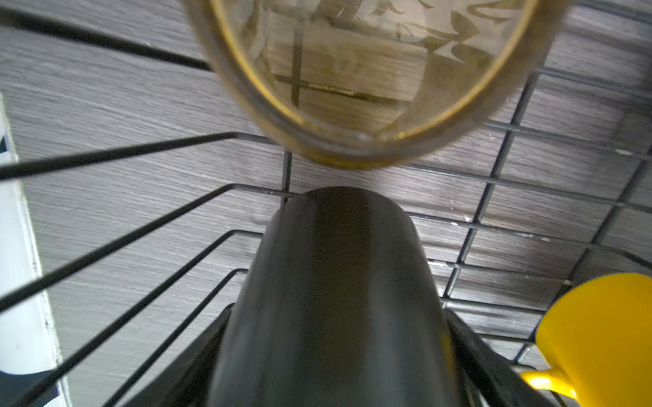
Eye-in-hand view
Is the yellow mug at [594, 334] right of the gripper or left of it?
right
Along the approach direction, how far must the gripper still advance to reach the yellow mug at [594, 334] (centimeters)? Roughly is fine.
2
